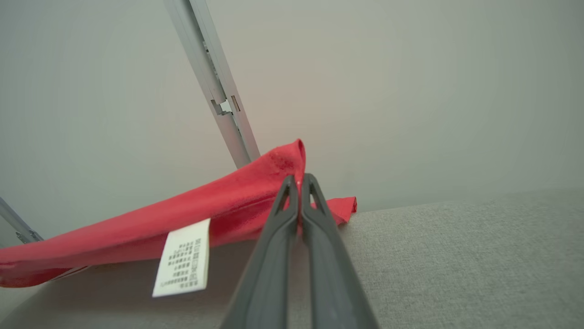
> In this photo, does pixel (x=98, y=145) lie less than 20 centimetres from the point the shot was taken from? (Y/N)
N
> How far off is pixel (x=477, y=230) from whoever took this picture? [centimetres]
22.2 centimetres
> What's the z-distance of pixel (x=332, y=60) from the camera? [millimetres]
433 millimetres
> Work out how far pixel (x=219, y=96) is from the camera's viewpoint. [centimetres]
49.8 centimetres
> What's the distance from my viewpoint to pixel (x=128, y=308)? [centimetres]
23.7 centimetres
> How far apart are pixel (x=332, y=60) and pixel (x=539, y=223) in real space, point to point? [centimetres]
37.9 centimetres
